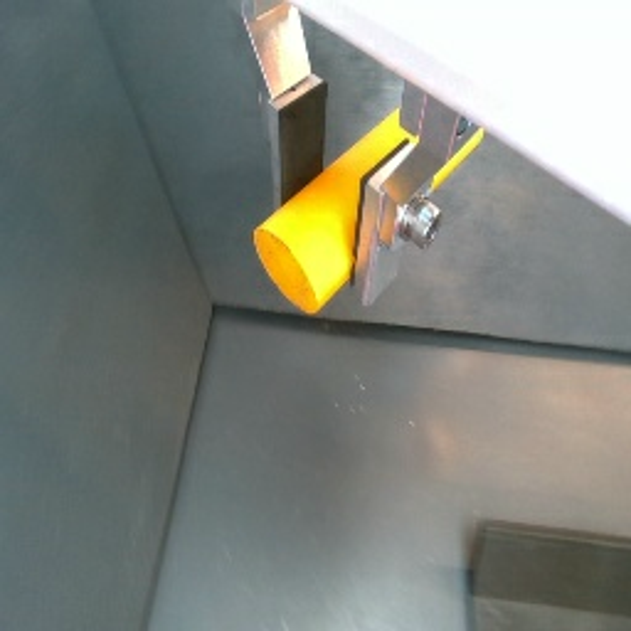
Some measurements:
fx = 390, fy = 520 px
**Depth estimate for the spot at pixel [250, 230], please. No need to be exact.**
317 millimeters

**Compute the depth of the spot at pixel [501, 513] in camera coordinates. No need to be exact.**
273 millimeters

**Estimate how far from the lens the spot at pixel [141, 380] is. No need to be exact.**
266 millimeters

